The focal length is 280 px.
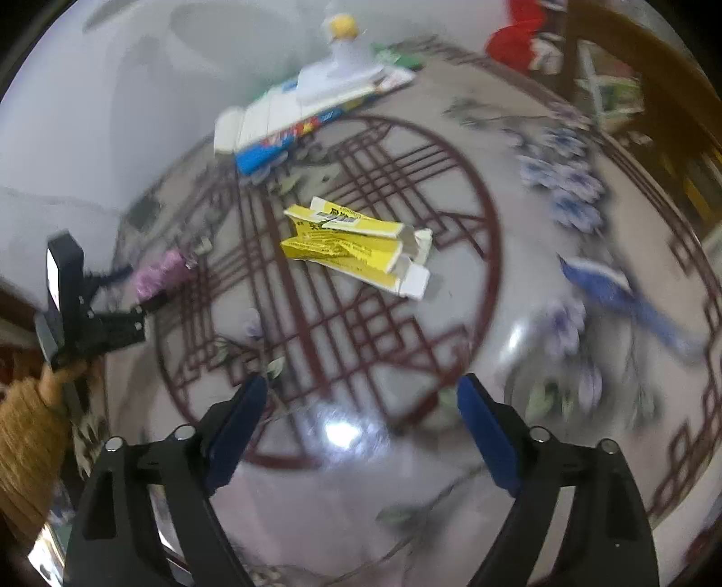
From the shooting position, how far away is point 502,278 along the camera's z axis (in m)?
0.199

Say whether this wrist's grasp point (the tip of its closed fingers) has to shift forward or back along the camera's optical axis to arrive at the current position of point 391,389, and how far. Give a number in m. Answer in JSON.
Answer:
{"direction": "forward", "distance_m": 0.067}

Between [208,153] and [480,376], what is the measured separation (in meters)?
0.579

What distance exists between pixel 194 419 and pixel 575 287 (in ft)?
1.248

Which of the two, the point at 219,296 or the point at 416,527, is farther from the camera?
the point at 219,296

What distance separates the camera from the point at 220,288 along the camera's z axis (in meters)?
0.282

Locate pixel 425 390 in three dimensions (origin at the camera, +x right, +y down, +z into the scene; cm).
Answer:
(4.6, 6.2, 18.9)

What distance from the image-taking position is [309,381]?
21.6cm

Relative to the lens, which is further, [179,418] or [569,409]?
[179,418]

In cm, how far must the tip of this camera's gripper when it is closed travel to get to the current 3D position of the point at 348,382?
8.2

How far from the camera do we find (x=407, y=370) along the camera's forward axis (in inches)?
7.77

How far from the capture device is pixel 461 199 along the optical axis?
232 mm

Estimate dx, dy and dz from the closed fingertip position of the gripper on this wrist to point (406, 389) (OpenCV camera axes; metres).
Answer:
(0.032, 0.025, 0.063)

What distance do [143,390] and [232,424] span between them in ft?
1.074

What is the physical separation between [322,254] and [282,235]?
0.085 m

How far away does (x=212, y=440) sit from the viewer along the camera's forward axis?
0.067 metres

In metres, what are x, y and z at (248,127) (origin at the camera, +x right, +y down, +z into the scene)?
(-0.180, -0.285, 0.353)

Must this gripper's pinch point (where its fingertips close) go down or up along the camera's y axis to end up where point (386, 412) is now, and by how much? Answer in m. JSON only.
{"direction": "down", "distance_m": 0.041}

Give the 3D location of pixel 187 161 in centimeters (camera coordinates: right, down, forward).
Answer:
(-37.8, -31.1, 45.7)

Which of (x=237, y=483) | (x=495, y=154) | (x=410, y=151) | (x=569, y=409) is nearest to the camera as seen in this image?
(x=569, y=409)

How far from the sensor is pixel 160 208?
1.357 ft

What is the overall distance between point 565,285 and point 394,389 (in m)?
0.161

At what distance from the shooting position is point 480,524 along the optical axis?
140 millimetres

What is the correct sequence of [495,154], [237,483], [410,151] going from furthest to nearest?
[410,151] > [495,154] > [237,483]

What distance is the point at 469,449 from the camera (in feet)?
0.540

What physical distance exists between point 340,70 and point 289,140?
0.149 metres

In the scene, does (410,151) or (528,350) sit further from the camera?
(410,151)
